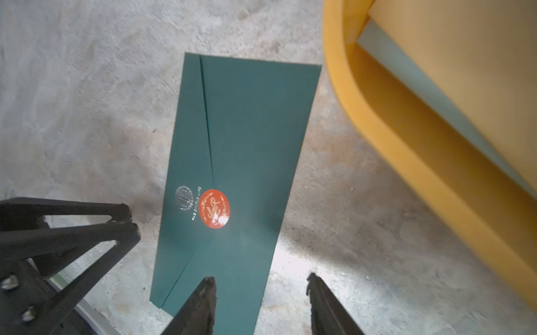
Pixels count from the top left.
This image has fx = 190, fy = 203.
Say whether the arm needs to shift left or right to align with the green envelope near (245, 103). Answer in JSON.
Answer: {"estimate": "left"}
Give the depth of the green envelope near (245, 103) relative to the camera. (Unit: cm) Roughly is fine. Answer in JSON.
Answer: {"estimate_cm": 14}
